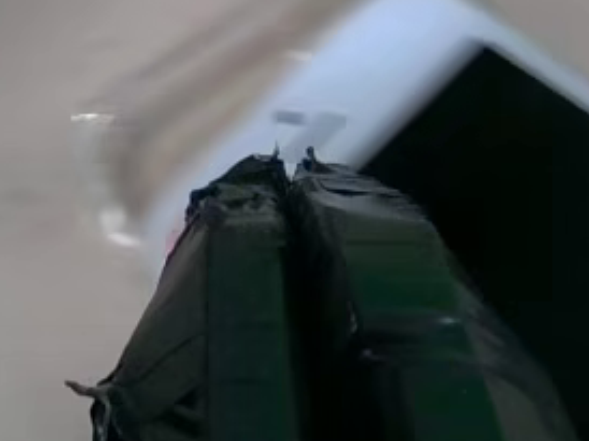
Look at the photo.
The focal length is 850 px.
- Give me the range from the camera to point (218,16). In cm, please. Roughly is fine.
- 13cm
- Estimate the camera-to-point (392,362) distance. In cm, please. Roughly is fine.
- 6cm
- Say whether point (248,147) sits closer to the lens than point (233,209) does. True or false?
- false
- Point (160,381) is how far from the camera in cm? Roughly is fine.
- 6cm
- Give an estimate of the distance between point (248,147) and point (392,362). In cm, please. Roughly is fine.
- 6cm
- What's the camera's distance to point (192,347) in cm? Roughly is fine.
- 6cm
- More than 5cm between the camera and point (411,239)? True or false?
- true
